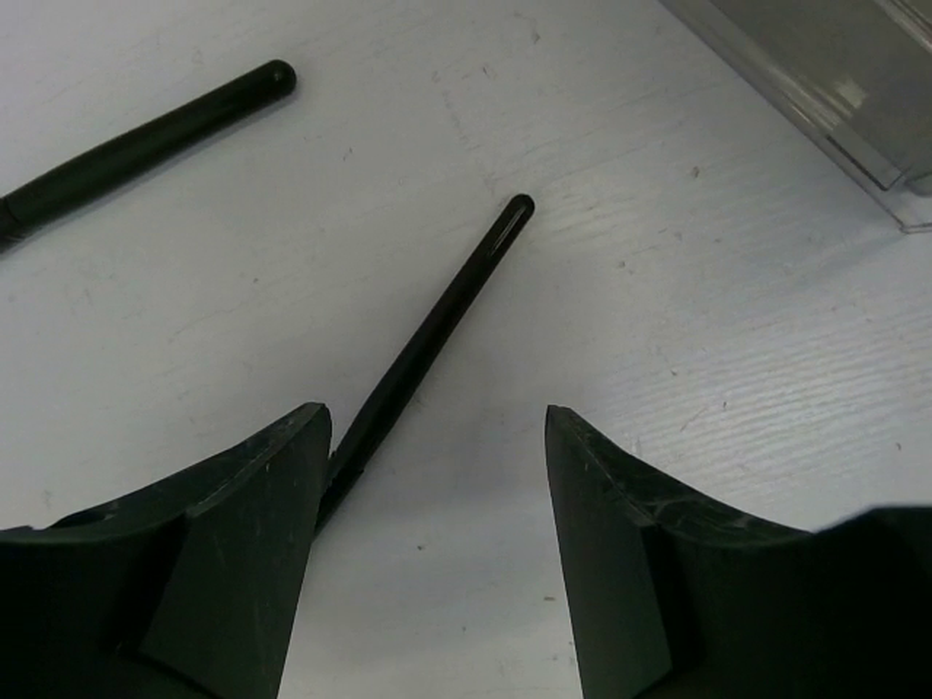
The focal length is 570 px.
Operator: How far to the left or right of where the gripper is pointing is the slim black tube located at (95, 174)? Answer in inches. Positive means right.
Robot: -4.7
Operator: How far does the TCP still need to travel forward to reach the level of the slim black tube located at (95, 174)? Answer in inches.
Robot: 3.4
